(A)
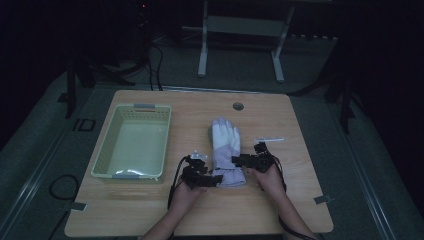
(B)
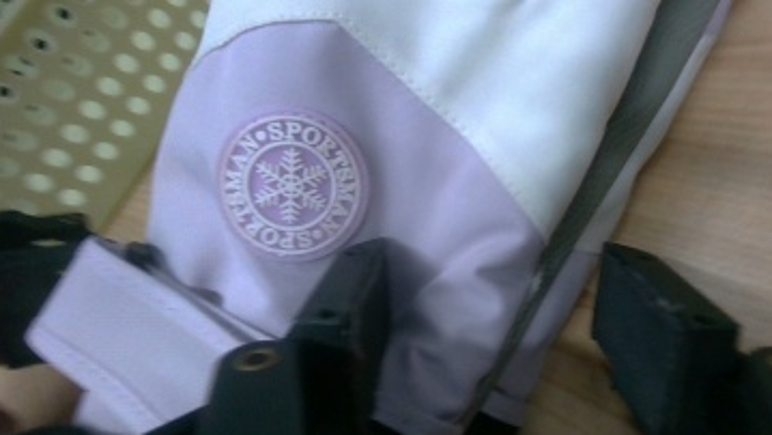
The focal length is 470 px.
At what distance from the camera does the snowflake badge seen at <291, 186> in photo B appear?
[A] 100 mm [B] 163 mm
[A] 100 mm
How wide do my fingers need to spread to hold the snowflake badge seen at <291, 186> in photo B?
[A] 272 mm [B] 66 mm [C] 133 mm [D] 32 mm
[D] 32 mm
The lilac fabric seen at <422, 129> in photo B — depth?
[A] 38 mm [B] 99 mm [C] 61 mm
[B] 99 mm
